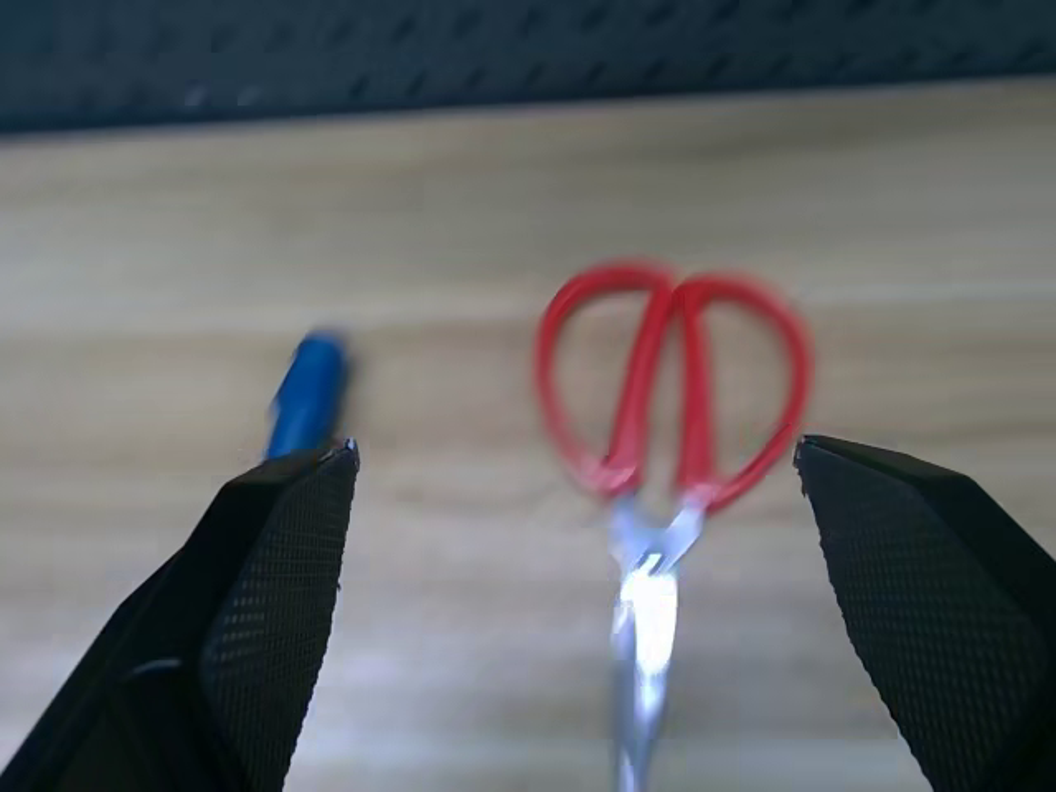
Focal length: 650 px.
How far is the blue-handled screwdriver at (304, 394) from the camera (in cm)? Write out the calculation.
True size ≈ 2.3 cm
Edges: (277, 389), (341, 403)
Apparent size = √((341 - 277)² + (403 - 389)²) = 66 px
Distance from the camera = focal length · true size / apparent size = 650 · 2.3 / 66 = 22.7 cm
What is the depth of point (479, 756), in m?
0.184
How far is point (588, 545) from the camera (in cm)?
20.5
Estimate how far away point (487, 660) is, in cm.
19.3
